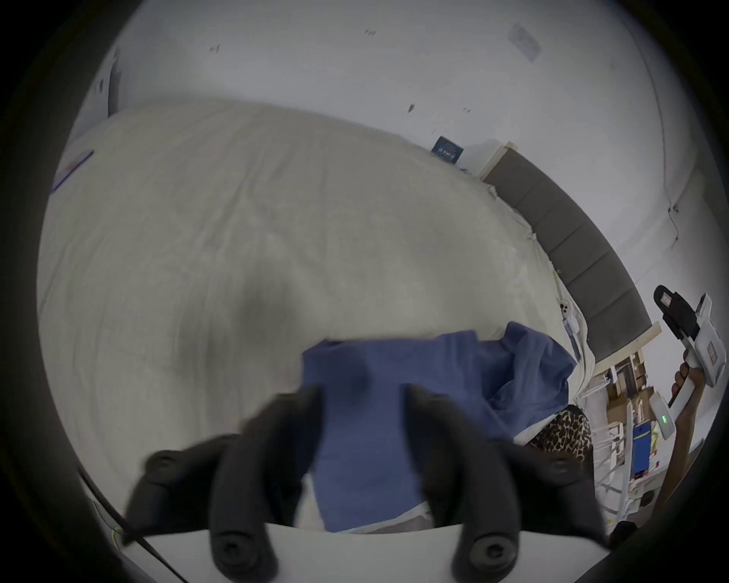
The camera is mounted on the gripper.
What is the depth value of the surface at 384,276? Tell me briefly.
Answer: The surface at 384,276 appears at a camera distance of 10.7 inches.
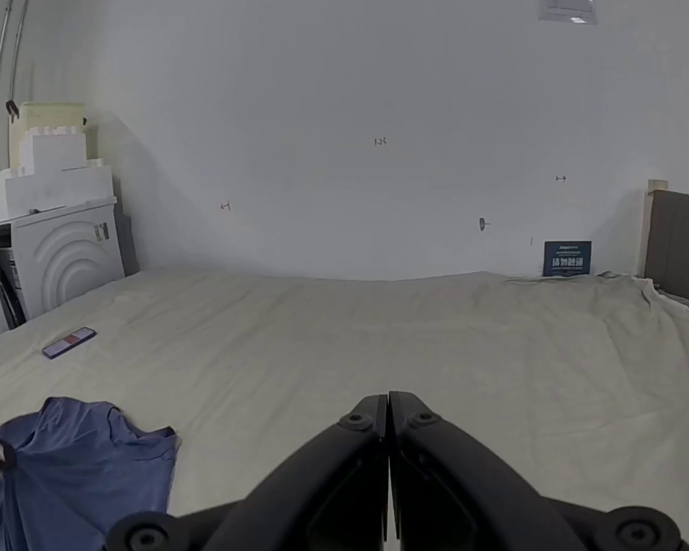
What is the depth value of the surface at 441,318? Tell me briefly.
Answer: The surface at 441,318 appears at a camera distance of 31.6 inches.
